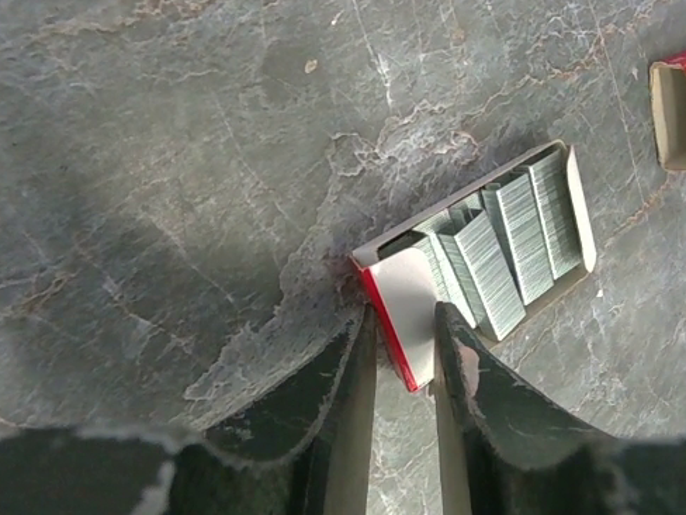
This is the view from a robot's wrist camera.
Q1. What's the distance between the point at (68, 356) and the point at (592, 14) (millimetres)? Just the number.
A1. 170

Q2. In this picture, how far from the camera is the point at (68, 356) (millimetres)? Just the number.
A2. 123

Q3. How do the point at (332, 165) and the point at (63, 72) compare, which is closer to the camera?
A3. point at (63, 72)

